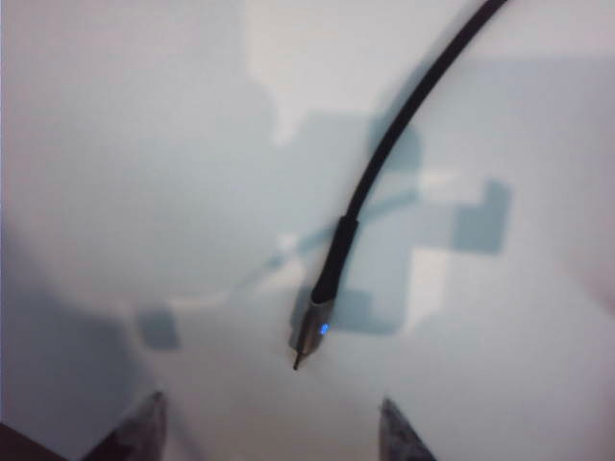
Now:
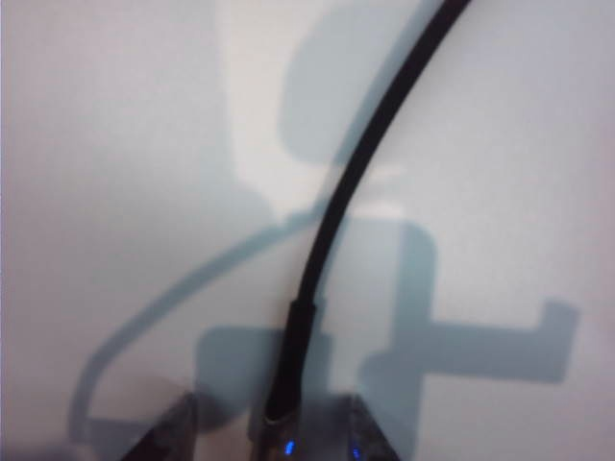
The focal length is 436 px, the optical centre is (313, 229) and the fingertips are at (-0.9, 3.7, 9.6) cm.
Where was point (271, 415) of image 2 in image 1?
[315, 300]
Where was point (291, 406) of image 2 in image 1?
[329, 297]
